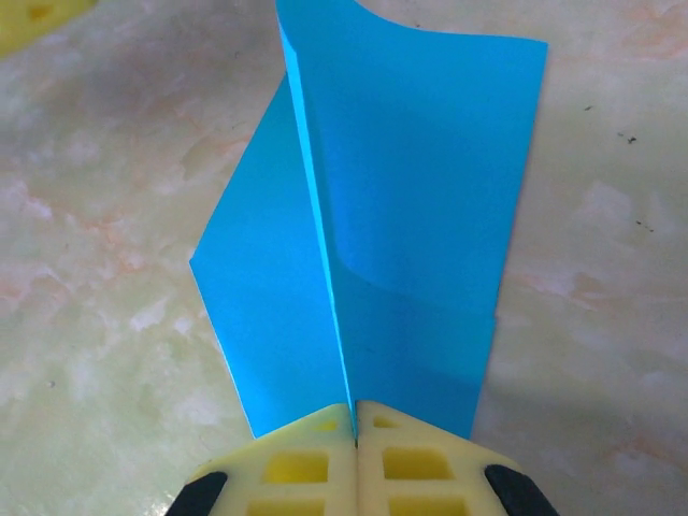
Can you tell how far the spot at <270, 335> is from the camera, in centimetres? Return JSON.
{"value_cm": 12}
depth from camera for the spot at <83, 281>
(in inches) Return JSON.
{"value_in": 6}
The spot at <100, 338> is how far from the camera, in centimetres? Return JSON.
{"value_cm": 14}
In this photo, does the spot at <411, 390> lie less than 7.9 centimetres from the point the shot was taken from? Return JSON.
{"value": false}
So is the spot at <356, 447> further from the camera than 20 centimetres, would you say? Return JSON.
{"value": false}
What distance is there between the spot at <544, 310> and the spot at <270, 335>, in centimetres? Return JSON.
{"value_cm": 8}
